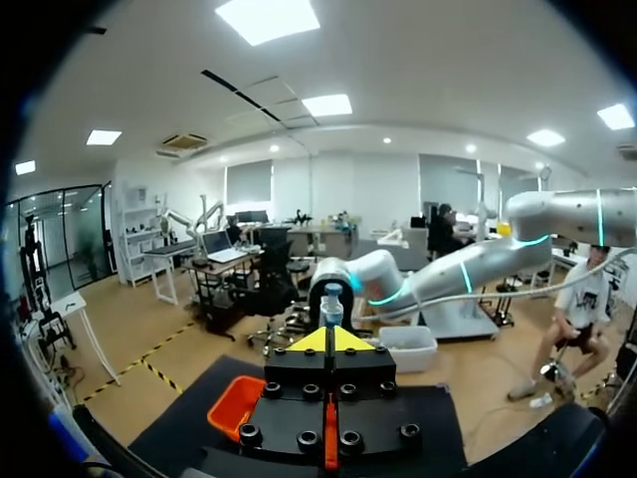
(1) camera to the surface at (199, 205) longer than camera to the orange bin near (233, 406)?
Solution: yes
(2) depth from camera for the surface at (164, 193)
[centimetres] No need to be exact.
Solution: 363 centimetres
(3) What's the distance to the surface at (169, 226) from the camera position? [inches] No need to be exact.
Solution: 85 inches
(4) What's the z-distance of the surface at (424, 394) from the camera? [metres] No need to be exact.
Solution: 0.41 metres
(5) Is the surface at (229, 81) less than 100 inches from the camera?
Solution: yes
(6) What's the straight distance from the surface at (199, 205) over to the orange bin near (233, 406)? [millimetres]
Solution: 5776 millimetres
